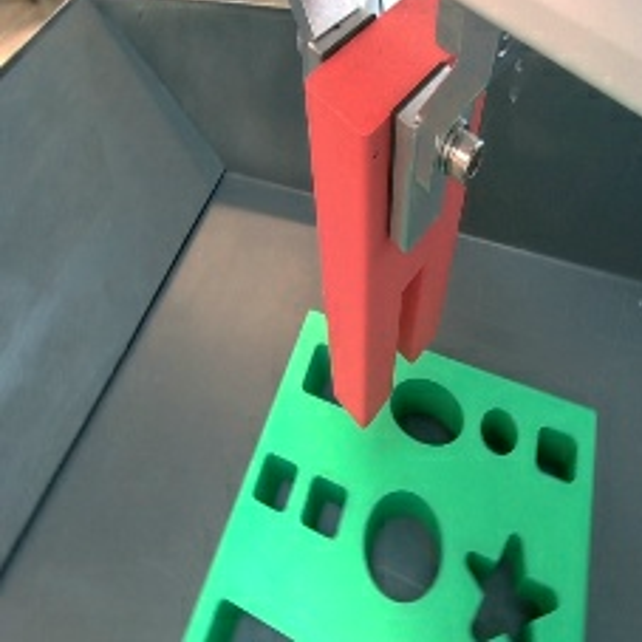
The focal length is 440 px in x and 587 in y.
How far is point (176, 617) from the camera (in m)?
0.331
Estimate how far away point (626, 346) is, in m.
0.390
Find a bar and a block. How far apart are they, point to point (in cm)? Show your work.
Bar: pixel (363, 230), depth: about 13.5 cm
Block: pixel (479, 499), depth: about 29.9 cm
Gap in the image plane: about 14.8 cm
Depth gap = 29.9 - 13.5 = 16.4 cm
Distance = sqrt(gap in the image plane^2 + depth gap^2) = sqrt(14.8^2 + 16.4^2) = 22.1 cm
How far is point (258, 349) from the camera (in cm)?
42.9
